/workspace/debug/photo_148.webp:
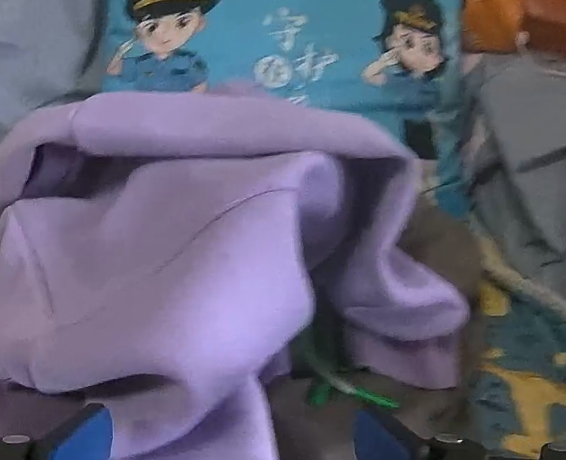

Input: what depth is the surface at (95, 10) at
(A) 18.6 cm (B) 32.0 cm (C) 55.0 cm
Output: C
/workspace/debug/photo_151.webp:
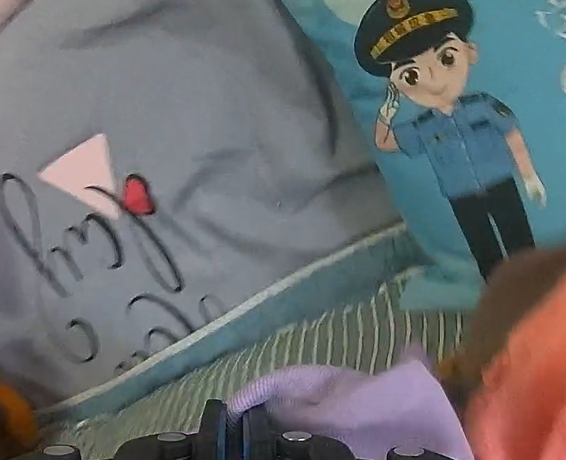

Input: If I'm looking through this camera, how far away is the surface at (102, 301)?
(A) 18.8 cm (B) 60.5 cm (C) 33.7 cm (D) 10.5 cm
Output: B
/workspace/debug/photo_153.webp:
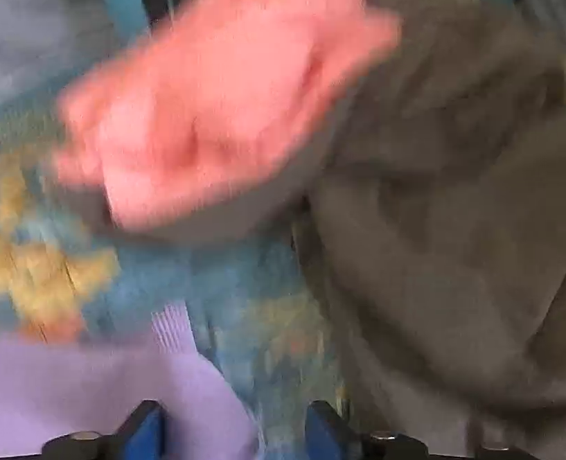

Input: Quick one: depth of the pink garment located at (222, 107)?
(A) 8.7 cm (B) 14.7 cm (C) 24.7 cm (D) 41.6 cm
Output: C
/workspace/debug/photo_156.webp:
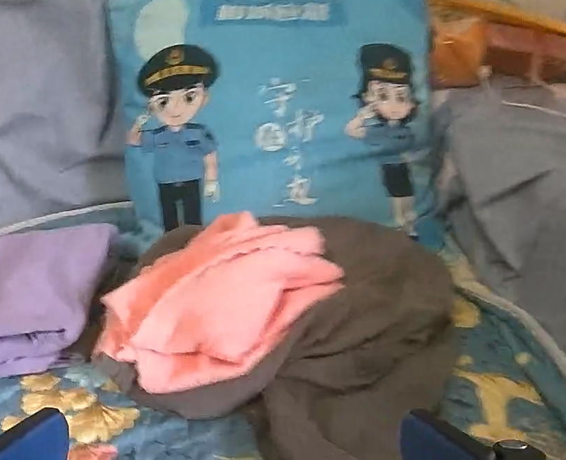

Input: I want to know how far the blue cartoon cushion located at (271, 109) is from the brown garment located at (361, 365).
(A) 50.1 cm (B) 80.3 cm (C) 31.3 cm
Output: C
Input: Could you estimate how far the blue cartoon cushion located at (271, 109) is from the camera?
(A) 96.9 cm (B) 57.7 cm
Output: B
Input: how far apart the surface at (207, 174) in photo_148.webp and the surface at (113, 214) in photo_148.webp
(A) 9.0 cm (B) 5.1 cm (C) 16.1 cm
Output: B
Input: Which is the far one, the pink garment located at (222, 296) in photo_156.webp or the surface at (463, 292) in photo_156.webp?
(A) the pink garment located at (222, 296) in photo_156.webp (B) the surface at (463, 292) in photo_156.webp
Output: B
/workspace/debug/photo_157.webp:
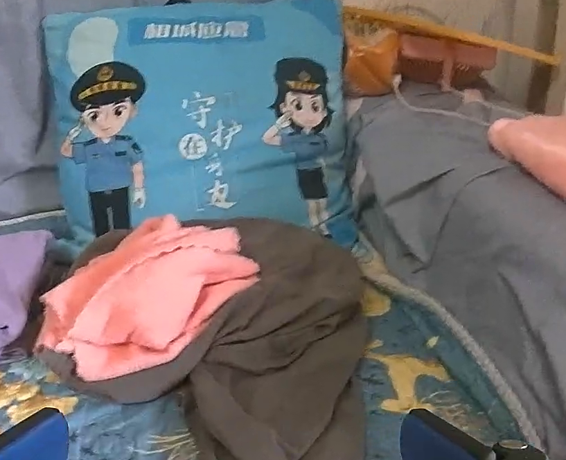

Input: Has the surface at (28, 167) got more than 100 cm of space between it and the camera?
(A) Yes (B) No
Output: B
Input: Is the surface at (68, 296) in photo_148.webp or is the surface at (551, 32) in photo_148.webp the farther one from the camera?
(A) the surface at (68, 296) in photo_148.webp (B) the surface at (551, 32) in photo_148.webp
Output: B
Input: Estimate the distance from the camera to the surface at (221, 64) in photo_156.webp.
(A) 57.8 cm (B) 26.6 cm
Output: A
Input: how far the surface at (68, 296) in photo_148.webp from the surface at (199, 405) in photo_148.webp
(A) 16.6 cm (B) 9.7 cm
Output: B
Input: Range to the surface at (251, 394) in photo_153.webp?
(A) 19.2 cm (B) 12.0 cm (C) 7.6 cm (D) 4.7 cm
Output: A
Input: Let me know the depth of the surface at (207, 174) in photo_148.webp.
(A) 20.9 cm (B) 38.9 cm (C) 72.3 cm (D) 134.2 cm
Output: A
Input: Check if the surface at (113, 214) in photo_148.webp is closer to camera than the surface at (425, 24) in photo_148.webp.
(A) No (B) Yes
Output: B
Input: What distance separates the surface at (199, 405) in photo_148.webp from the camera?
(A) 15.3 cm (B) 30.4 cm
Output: A
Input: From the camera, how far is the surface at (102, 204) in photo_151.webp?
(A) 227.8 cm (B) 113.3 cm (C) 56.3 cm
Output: C
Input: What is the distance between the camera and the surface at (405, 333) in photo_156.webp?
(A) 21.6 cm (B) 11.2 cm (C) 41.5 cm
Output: C
